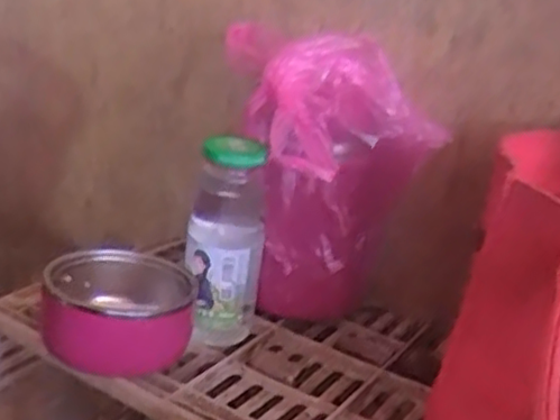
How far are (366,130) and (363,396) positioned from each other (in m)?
0.209

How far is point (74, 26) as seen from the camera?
34.53 inches

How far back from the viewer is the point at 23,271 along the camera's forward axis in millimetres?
1073

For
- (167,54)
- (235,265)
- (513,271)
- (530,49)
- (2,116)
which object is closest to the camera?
(513,271)

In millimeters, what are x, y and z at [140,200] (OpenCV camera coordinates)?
(-171, -12, 924)

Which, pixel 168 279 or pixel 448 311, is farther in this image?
pixel 448 311

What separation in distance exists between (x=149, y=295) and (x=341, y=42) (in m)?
0.261

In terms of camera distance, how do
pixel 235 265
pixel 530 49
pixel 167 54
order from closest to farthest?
1. pixel 235 265
2. pixel 530 49
3. pixel 167 54

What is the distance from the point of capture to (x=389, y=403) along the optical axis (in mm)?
579

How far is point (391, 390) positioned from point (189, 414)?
0.552 ft

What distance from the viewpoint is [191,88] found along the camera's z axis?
84.3 centimetres

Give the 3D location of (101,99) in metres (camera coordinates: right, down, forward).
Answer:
(-0.211, -0.131, 0.891)

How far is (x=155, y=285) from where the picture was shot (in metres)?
0.611

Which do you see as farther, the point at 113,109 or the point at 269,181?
the point at 113,109

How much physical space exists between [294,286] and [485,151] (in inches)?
7.96

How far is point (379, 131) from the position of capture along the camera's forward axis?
578mm

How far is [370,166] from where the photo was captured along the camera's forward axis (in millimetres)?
628

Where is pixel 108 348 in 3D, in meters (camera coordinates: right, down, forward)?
(-0.122, 0.099, 0.536)

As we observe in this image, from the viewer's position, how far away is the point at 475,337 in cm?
43.5

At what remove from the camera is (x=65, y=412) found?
2.525ft

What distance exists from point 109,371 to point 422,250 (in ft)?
1.023

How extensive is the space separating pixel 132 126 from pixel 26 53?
7.03 inches

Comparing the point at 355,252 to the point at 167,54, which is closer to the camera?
the point at 355,252
